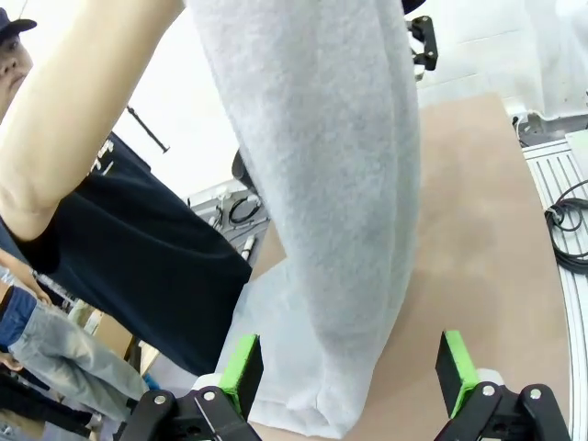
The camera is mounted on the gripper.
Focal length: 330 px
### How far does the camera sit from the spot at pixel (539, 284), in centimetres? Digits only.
37.0

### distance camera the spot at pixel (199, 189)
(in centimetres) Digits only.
117.5

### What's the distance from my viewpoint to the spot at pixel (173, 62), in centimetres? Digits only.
183.0

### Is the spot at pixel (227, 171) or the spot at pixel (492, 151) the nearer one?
spot at pixel (492, 151)

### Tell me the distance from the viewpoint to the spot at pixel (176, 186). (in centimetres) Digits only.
132.2

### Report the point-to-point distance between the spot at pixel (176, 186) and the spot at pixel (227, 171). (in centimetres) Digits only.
31.6

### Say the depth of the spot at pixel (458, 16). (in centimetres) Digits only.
124.6

